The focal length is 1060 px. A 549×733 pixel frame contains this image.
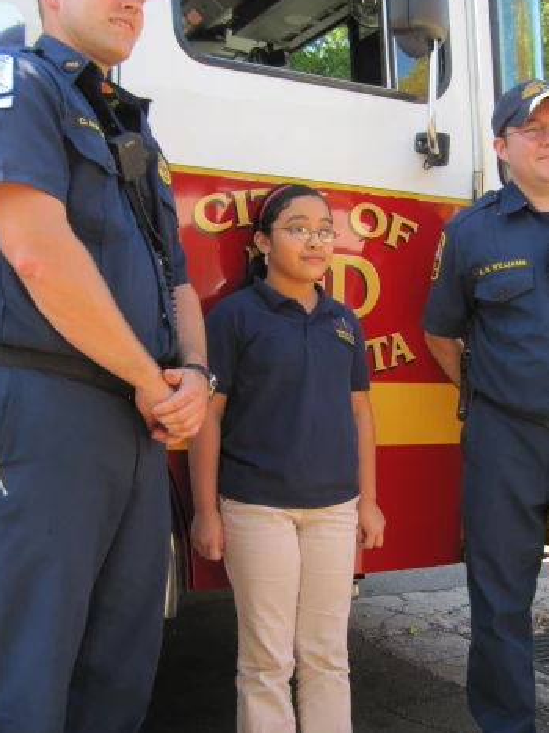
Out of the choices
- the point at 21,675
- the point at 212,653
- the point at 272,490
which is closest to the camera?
the point at 21,675

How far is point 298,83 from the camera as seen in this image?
290 centimetres

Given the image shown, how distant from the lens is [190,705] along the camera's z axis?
3.60 meters

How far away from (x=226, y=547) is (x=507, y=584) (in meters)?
0.85

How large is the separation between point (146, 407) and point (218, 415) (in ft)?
1.73

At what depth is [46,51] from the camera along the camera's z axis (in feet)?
7.00

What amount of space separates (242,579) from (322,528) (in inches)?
9.3

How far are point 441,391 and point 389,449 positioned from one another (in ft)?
0.89

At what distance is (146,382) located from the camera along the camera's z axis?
81.9 inches

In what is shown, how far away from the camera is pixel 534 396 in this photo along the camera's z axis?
2.88 meters

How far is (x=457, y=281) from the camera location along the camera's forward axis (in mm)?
2977

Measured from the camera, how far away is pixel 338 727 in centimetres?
266

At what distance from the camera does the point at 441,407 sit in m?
3.18

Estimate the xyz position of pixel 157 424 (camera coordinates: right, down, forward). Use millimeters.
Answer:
(-238, 119, 2176)

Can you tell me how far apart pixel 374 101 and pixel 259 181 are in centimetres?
44

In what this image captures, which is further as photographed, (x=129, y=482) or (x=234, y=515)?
(x=234, y=515)

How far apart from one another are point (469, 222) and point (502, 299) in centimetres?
24

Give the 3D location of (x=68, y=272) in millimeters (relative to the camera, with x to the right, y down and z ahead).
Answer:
(-379, -172, 1977)

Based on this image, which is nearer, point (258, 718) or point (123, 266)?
point (123, 266)

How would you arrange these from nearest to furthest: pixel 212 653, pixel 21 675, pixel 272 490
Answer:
pixel 21 675
pixel 272 490
pixel 212 653

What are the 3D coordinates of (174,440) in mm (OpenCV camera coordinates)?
(-207, 154, 2213)

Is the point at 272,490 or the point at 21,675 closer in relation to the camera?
the point at 21,675

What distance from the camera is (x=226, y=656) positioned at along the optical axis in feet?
13.8
